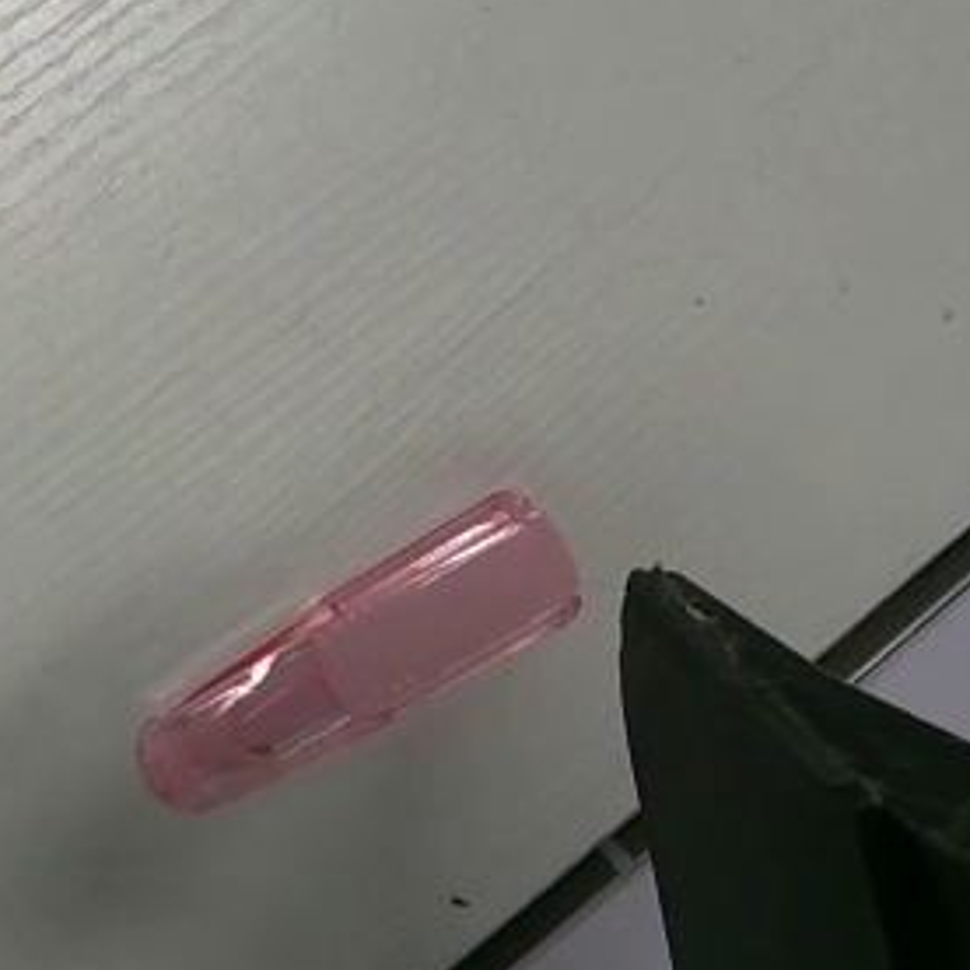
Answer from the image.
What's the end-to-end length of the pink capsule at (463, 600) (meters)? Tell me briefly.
0.085 m.

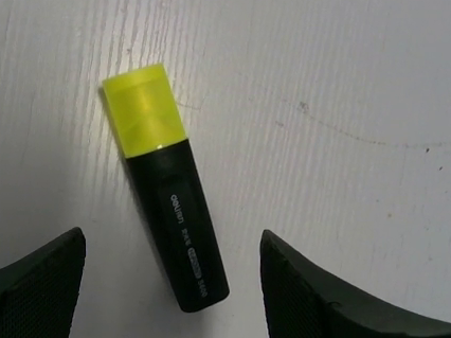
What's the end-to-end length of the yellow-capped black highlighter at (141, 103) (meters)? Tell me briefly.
0.100 m.

